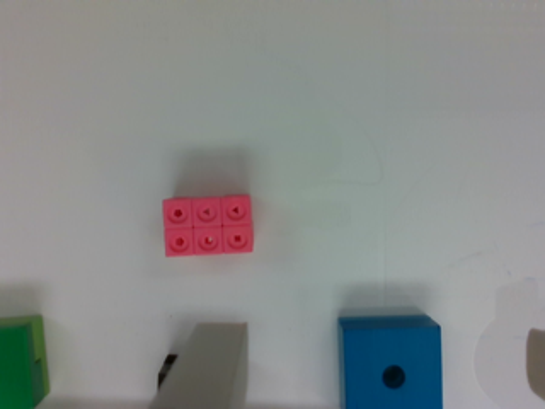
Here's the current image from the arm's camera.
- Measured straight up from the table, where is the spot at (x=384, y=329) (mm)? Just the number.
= 29
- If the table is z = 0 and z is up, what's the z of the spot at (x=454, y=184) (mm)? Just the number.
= 0
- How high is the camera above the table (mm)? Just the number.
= 391
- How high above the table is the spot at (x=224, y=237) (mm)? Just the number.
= 38
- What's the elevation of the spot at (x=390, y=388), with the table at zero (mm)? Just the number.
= 30
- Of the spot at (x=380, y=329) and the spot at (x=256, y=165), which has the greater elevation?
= spot at (x=380, y=329)
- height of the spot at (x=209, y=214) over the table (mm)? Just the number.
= 36
